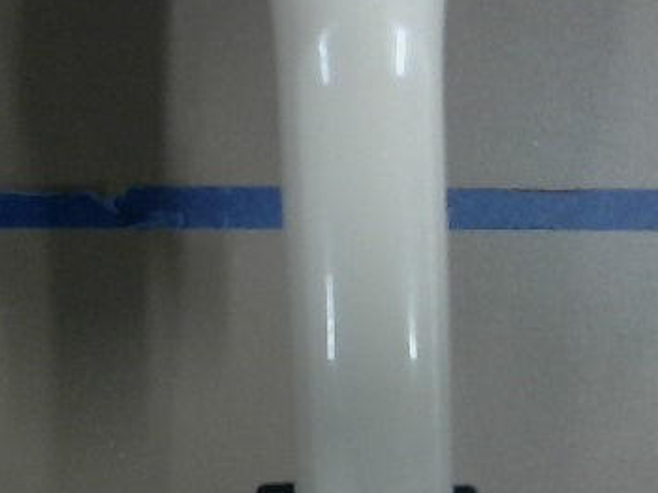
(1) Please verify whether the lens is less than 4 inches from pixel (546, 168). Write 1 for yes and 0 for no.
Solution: 0
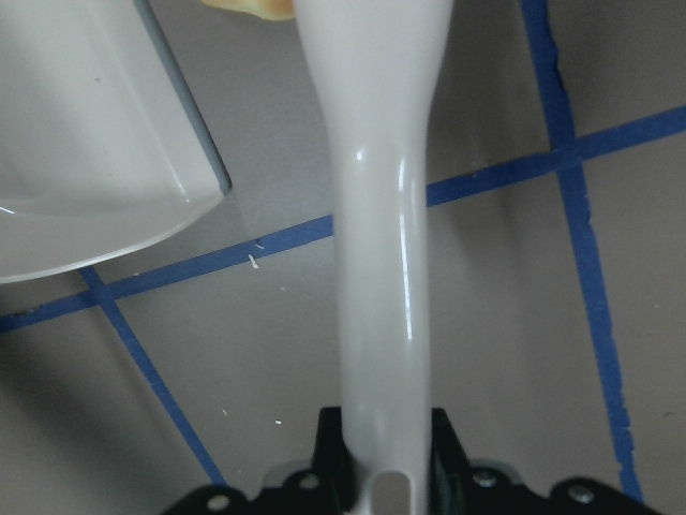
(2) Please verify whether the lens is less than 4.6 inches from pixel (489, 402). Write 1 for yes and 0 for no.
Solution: 0
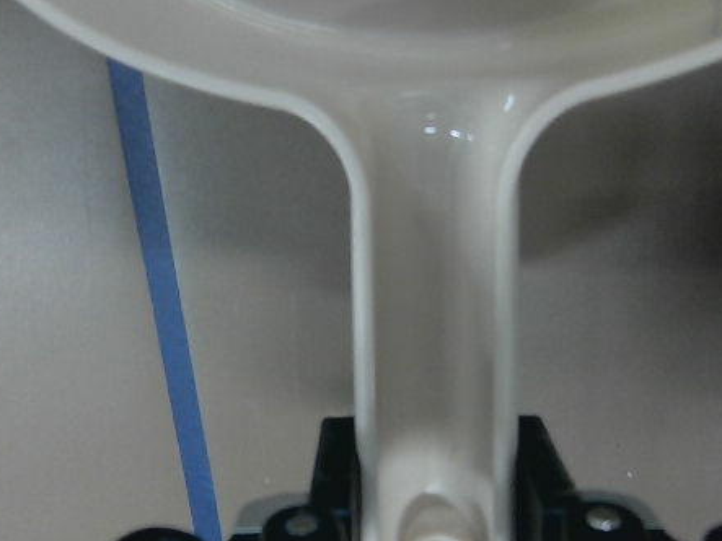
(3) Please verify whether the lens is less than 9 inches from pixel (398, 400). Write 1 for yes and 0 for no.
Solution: 1
